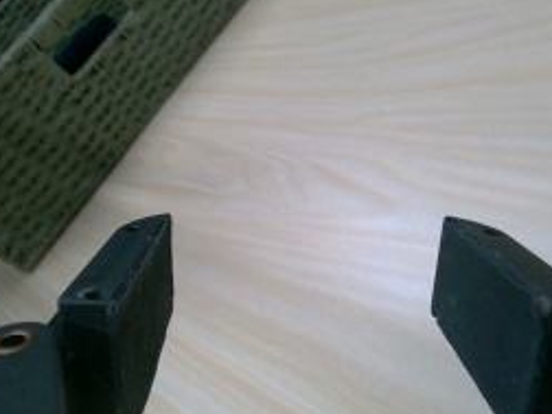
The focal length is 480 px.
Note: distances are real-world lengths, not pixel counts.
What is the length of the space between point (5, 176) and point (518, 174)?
34.3 centimetres

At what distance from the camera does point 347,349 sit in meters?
0.202

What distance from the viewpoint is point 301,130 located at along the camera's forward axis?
306 mm

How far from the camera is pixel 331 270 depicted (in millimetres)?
230

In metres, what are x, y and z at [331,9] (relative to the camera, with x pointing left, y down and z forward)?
(-0.044, -0.155, 0.378)

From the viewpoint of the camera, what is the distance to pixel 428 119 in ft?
0.836

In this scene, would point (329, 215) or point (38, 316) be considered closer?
point (329, 215)

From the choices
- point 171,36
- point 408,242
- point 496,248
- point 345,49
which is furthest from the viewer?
point 171,36

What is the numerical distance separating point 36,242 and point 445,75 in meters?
0.325

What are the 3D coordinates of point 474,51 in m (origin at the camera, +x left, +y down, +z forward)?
(-0.109, -0.086, 0.267)

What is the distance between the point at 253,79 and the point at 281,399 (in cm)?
25.4

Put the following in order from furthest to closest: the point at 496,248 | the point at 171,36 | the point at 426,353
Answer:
1. the point at 171,36
2. the point at 426,353
3. the point at 496,248

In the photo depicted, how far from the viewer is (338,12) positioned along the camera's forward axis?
371mm

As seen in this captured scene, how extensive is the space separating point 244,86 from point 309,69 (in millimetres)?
62

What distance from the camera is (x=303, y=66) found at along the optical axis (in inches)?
13.81

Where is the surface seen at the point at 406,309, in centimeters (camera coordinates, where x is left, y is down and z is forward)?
(-5.4, 4.3, 19.8)

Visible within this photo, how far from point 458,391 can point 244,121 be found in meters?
0.238

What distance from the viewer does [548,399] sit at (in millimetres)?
70

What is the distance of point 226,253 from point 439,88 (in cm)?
15.0

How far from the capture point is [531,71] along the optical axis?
238mm

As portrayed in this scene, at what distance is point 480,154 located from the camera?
22.4 centimetres

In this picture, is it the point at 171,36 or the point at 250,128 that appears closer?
the point at 250,128
